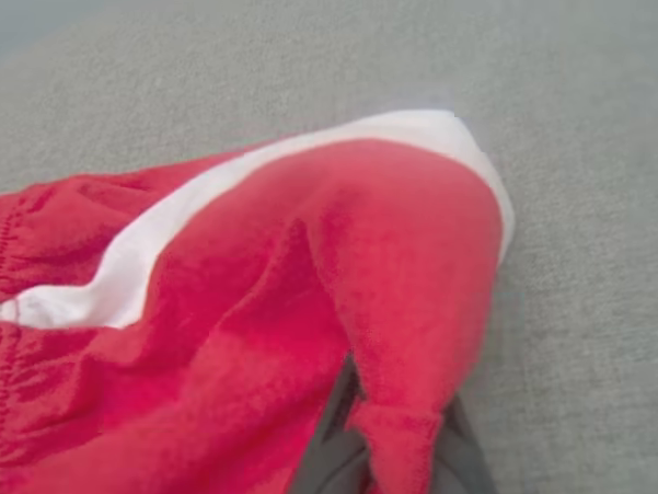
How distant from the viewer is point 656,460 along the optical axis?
9.8cm

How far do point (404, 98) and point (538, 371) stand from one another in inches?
4.13

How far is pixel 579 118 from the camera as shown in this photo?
148 mm

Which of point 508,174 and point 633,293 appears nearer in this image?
point 633,293

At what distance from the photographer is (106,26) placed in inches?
13.75

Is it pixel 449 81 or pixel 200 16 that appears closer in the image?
pixel 449 81

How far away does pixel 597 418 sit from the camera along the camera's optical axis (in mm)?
105

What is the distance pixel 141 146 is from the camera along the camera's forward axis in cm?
23.5

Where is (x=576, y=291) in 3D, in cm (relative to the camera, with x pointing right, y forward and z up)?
(5.7, 12.1, -1.0)

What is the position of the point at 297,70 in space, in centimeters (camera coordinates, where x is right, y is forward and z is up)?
(-1.2, 22.2, 7.1)

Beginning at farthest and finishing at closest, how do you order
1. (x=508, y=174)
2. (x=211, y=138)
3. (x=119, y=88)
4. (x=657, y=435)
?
(x=119, y=88) > (x=211, y=138) > (x=508, y=174) > (x=657, y=435)

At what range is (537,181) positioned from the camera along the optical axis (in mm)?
142

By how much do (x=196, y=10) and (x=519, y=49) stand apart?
0.20m

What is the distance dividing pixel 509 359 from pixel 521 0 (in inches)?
5.39

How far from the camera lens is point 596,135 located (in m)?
0.14

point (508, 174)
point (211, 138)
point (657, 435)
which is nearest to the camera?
point (657, 435)

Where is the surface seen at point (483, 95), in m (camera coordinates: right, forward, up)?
(0.049, 0.168, 0.047)

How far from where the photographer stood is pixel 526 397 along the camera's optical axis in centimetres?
11.4

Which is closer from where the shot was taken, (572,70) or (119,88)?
(572,70)

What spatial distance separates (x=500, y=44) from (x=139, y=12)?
0.24m

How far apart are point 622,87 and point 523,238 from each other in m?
0.06

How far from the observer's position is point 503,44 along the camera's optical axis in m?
0.18
